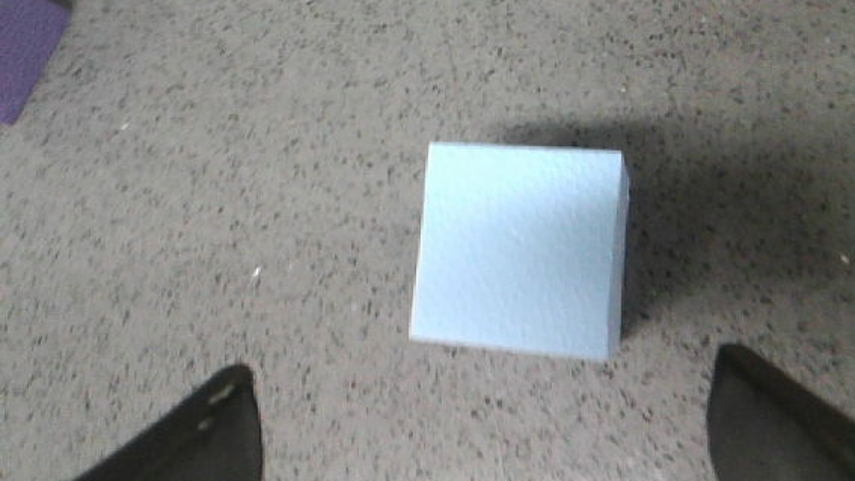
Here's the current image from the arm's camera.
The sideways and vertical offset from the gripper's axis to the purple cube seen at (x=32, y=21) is 20.4 cm to the left and 3.2 cm up.
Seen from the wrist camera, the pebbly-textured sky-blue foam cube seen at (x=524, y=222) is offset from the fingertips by 1.0 cm to the right.
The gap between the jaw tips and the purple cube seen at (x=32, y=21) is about 31.9 cm.
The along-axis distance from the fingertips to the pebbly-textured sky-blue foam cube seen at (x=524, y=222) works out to 10.9 cm.
